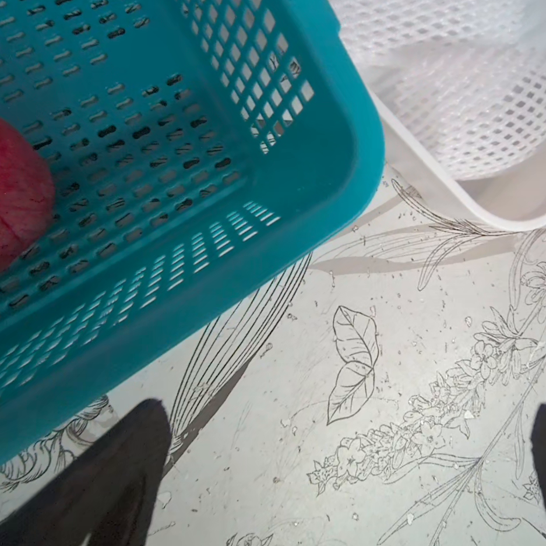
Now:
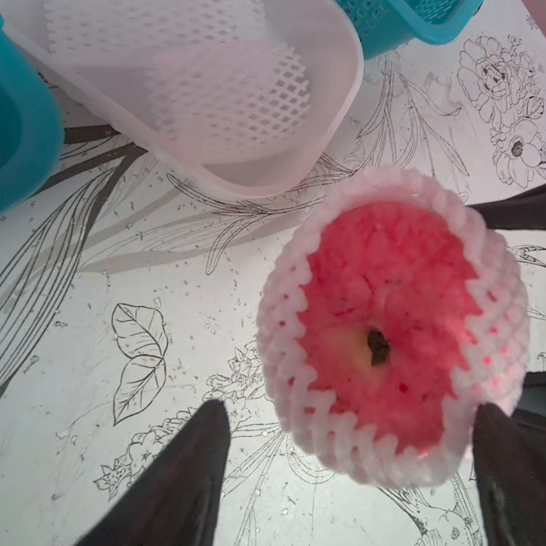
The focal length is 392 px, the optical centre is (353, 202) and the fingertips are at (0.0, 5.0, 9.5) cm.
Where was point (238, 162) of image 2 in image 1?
[473, 181]
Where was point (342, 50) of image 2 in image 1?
out of view
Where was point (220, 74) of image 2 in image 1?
[477, 84]
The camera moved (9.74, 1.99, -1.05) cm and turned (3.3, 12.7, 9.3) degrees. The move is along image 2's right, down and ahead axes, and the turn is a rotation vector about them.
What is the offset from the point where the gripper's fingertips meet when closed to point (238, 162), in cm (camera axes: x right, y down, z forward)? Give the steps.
Match in image 1: (473, 181)
Lens distortion: small
Corrected for the turn = (473, 181) rotated by (-3.3, -12.7, -9.3) degrees = (380, 193)
Shift in x = 380 − 238 = 142 px
Pixels from centre = 380 − 353 = 27 px
Depth = (focal length × move right − pixels from centre × move ahead) ÷ shift = (392 × 9.74 − 27 × (-1.05)) ÷ 142 = (3818.08 − (-28.35)) ÷ 142 = 3846.43 ÷ 142 = 27.1 cm
Right of the camera ≈ -8.0 cm
Down from the camera ≈ -2.6 cm
Offset = (right, down, depth) − fingertips = (-8.0, -2.6, 27.1) − (0.0, 5.0, 9.5) = (-8.0, -7.6, 17.6) cm
Between the fingers? no
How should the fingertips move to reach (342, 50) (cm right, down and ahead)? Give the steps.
Match in image 1: out of view, so can't triangulate
Depth ≈ 29.7 cm
Right of the camera ≈ -0.8 cm
Down from the camera ≈ -10.8 cm
Offset = (right, down, depth) − fingertips = (-0.8, -10.8, 29.7) − (0.0, 5.0, 9.5) = (-0.8, -15.8, 20.2) cm
Between the fingers? no
